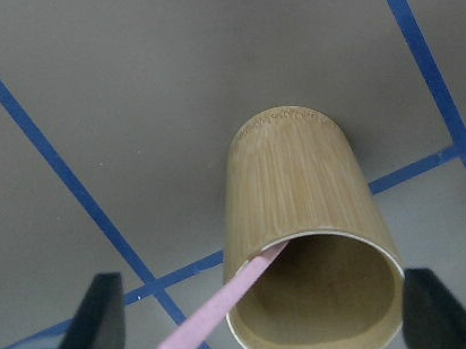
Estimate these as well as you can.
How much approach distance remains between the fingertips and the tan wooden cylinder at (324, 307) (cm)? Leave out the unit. 10.2
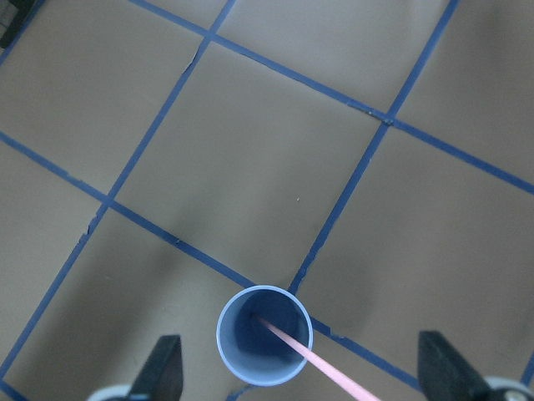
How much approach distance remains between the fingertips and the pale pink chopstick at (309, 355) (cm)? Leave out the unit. 12.7
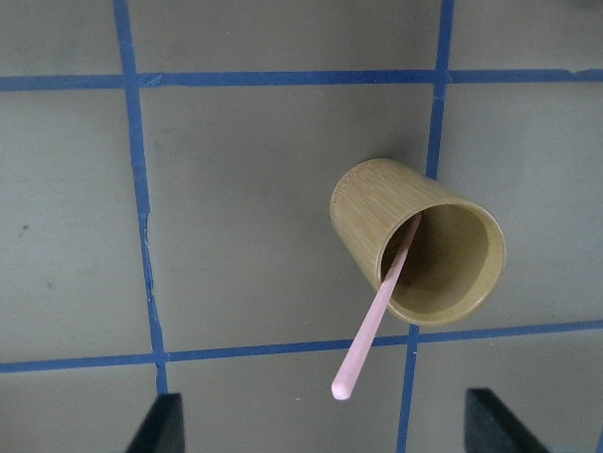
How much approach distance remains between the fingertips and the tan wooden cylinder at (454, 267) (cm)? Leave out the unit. 15.8
